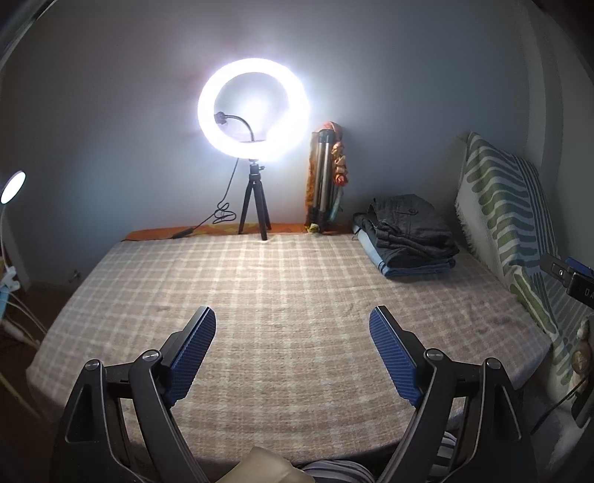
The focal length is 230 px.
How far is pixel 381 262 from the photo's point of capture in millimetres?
498

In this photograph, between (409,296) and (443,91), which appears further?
(443,91)

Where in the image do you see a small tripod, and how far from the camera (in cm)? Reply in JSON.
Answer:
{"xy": [254, 183], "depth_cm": 58.4}

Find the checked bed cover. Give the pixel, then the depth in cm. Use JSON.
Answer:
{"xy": [260, 282], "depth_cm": 46.3}

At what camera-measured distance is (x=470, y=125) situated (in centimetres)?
57.9

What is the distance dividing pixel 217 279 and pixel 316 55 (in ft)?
2.095

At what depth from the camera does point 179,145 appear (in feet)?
1.828

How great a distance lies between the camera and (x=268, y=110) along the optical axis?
0.510 meters

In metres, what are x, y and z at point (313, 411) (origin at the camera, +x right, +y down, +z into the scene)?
(0.026, 0.211, 0.238)

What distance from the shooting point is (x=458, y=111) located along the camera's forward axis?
553 millimetres

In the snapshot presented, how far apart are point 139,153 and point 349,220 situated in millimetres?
714

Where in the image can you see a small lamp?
(13, 186)

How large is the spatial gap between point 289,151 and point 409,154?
0.395 meters

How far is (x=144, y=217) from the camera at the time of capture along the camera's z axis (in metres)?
0.655

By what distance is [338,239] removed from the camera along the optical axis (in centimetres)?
64.3

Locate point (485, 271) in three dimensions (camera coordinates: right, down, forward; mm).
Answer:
(590, 76, 518)

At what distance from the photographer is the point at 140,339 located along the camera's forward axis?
30.5 centimetres

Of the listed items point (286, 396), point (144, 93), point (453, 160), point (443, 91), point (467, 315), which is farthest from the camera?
point (453, 160)

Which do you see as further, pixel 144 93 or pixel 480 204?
pixel 480 204

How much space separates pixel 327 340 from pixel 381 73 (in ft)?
2.345
